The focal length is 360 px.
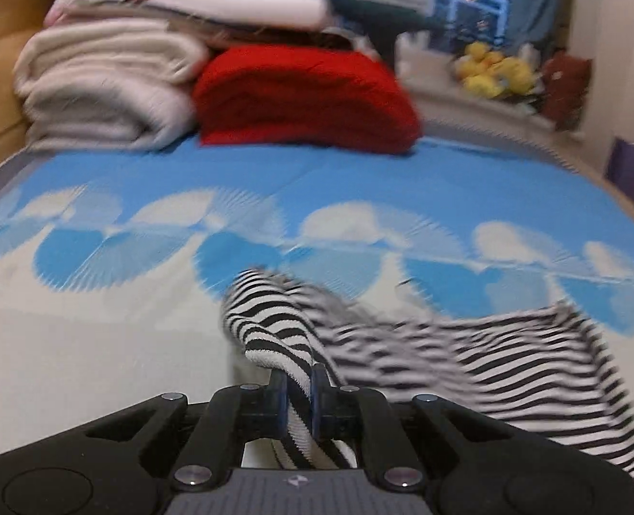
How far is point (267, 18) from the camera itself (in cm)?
76.1

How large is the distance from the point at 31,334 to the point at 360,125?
2.645ft

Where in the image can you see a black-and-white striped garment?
(478, 362)

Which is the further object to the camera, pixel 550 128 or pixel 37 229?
pixel 550 128

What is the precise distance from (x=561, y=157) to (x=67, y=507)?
1701 mm

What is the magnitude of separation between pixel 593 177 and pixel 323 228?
3.920 feet

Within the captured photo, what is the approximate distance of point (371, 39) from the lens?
2.984 feet

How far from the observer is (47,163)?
753mm

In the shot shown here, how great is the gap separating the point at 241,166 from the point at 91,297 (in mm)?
450

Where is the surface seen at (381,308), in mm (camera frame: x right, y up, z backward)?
(80, -62, -439)

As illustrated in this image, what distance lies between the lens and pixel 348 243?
0.553 m

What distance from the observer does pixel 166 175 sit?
2.312 feet

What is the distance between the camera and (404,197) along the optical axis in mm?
706

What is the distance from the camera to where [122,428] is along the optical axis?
0.072m

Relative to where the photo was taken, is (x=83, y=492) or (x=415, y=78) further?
(x=415, y=78)

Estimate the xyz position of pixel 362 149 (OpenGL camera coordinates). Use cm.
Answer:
(11.9, 28.2, -89.6)

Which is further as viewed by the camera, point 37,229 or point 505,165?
point 505,165

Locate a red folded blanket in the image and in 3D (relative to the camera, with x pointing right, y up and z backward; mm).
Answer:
[305,98], at (-24, 379, -792)

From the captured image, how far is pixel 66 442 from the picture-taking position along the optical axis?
0.182 ft
